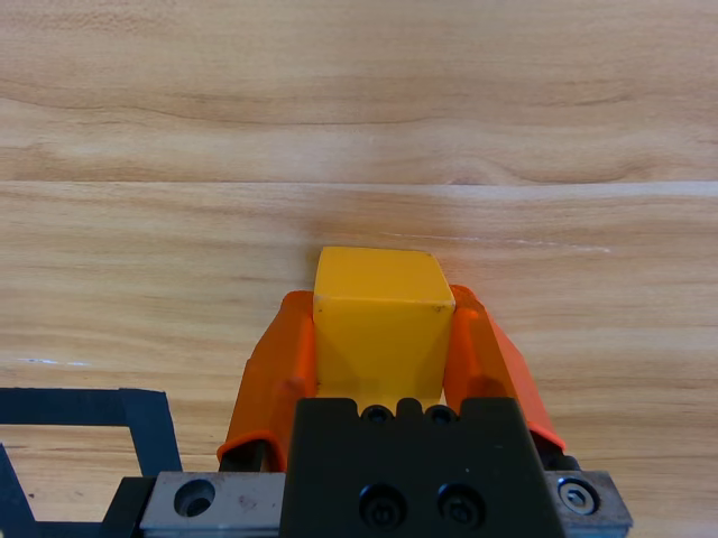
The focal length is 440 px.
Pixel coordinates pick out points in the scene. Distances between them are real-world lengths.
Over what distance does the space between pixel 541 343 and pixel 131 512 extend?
142 millimetres

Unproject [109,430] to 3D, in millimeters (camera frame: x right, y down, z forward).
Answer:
(-110, 67, 192)

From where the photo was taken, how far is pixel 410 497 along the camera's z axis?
6.5 cm

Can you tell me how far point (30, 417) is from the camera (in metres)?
0.19

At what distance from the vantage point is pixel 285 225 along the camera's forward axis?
15.1 centimetres

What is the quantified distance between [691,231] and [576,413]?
8.1cm

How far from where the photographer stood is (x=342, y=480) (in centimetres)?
6.7

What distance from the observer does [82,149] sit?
0.14 m

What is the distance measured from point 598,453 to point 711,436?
0.04m

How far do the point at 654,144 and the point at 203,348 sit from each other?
172 mm

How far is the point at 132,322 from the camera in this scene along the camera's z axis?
170 mm

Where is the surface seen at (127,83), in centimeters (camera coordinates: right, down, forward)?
(-7.2, -6.0, 13.5)

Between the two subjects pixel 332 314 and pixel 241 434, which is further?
pixel 332 314

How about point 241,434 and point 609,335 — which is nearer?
point 241,434

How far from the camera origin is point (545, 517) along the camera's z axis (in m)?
0.06

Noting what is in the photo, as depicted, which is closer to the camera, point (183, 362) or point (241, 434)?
point (241, 434)

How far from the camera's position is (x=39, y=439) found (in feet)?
0.65

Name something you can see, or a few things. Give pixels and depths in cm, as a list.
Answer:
- tape square (146, 417): 18.9 cm
- yellow cube (379, 325): 12.5 cm
